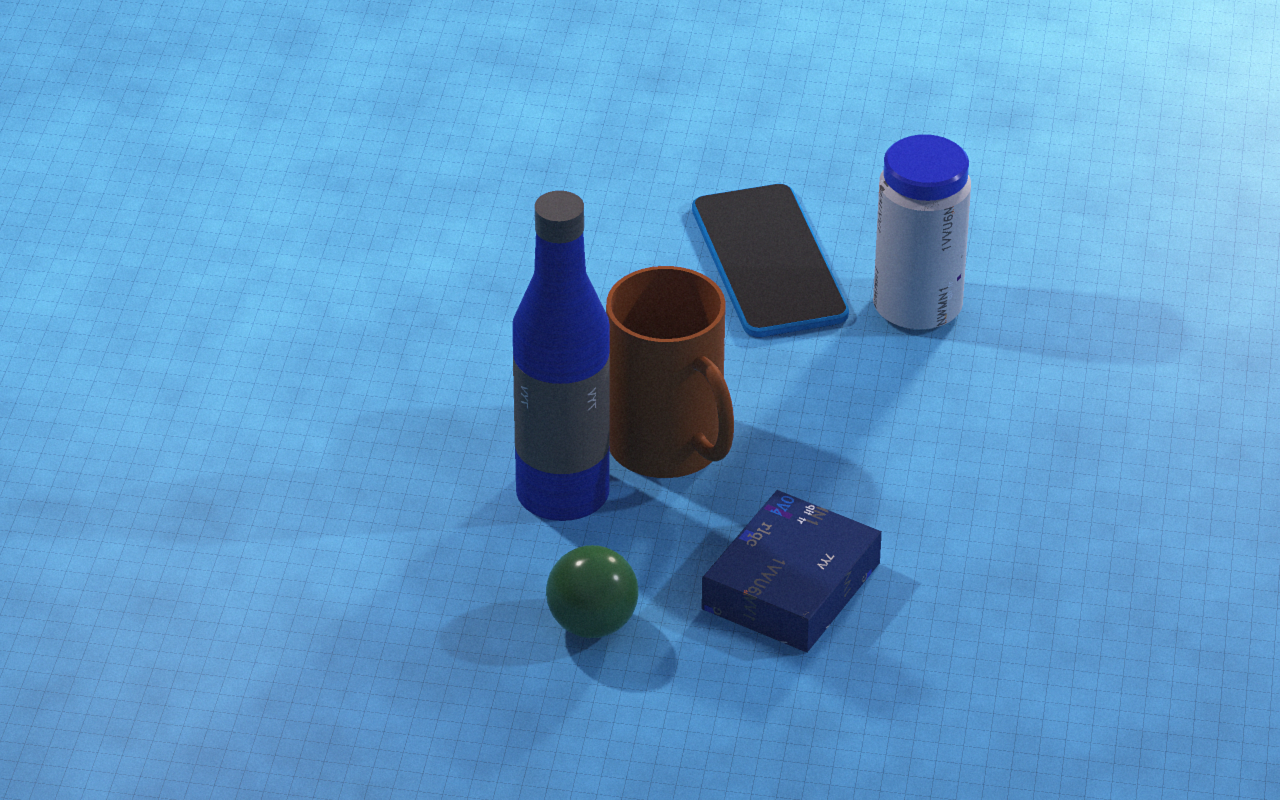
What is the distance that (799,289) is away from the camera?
9.166 feet

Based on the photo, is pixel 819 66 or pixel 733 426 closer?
pixel 733 426

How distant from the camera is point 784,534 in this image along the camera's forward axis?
258.0 cm

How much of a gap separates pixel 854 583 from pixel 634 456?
17.8cm

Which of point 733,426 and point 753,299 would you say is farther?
point 753,299

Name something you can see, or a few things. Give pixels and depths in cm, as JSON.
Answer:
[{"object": "box", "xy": [791, 570], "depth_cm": 255.6}, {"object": "ball", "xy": [592, 591], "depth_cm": 251.3}]

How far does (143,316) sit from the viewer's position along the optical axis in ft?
9.130

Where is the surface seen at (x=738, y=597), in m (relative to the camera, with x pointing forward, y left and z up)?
(2.545, -0.060, -0.121)

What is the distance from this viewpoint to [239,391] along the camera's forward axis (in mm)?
2725

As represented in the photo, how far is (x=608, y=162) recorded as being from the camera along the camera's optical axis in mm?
2912

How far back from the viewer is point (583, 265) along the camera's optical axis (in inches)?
99.44

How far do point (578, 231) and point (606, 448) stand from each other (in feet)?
0.575

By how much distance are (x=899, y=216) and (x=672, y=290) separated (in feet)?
0.549

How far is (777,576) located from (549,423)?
17.2 cm

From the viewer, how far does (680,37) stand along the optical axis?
9.923 feet

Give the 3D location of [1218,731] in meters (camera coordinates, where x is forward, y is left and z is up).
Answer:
(2.492, -0.348, -0.199)

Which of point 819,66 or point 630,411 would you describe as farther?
point 819,66

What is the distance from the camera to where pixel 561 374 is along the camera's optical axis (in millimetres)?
2551
